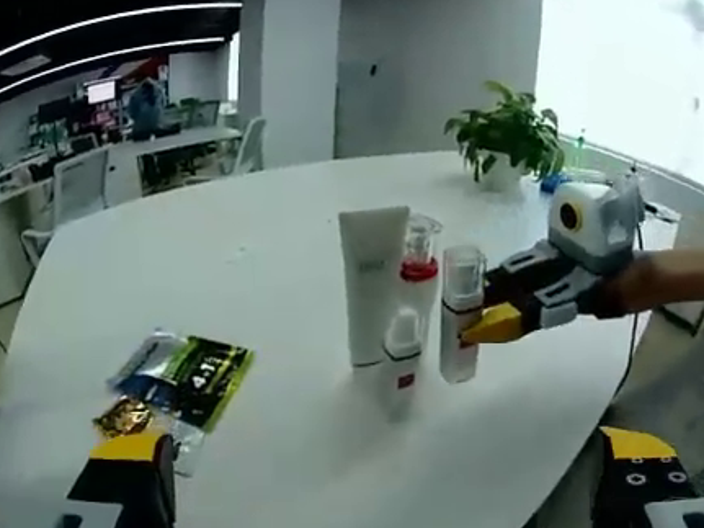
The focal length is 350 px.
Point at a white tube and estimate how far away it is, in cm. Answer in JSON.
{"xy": [371, 234], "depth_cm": 27.0}
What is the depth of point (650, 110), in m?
1.531
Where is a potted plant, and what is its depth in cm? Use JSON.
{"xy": [505, 141], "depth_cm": 93.4}
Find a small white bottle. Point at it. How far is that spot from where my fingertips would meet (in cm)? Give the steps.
Where the fingertips would meet: at (377, 411), depth ≈ 12.4 cm
Small white bottle: at (463, 262), depth ≈ 24.2 cm
Forward = object depth − fingertip depth = 24.2 − 12.4 = 11.8 cm
Right of the fingertips ≈ 5.9 cm
Down from the fingertips ≈ -6.2 cm
Straight-line distance = √(forward² + right² + down²) = √(11.8² + 5.9² + (-6.2)²) = 14.6 cm
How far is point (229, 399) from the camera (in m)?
0.316
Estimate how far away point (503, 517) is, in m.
0.224
